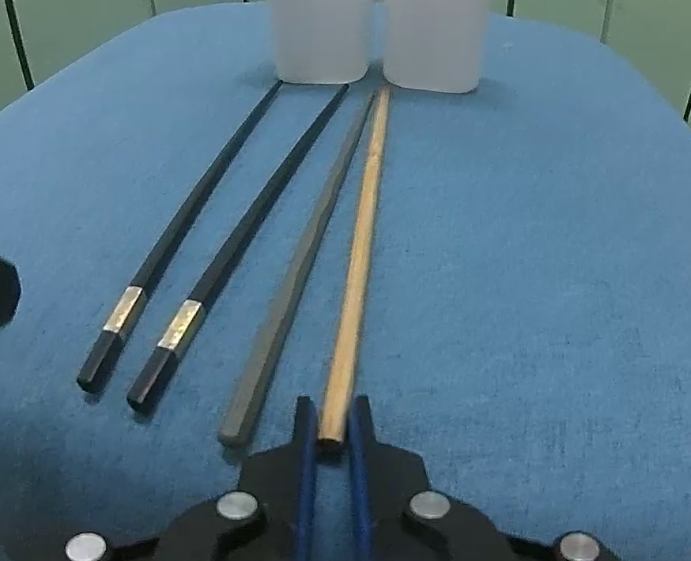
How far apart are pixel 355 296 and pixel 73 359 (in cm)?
9.6

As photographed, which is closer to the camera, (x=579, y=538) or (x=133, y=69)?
(x=579, y=538)

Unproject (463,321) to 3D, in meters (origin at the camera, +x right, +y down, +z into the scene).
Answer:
(0.038, 0.013, 0.153)

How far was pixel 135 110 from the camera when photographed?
0.951 ft

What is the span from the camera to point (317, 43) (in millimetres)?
286

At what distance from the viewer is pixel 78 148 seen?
254mm

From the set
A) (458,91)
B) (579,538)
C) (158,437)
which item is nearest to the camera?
(579,538)

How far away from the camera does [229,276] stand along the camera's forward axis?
0.168 m

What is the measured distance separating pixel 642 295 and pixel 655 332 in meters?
0.019

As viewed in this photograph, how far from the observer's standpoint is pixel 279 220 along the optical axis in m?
0.192

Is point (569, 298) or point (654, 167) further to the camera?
point (654, 167)

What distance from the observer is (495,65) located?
345 millimetres

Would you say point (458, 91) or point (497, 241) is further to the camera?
point (458, 91)

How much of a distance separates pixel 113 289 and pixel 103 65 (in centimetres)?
33.7

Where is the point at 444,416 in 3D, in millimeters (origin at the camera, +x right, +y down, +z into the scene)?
(27, 37, 128)

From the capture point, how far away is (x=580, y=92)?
31.4cm

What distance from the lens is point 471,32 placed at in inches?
10.60

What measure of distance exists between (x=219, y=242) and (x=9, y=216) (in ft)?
0.418

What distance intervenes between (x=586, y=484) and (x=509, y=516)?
0.024 metres

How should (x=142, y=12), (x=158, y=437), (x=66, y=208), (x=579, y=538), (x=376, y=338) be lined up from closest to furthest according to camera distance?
1. (x=579, y=538)
2. (x=158, y=437)
3. (x=376, y=338)
4. (x=66, y=208)
5. (x=142, y=12)

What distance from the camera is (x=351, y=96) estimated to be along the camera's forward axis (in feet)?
0.941

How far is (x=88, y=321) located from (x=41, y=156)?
0.552 ft

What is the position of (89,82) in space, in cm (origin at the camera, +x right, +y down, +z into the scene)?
(-21.8, -17.3, 35.2)
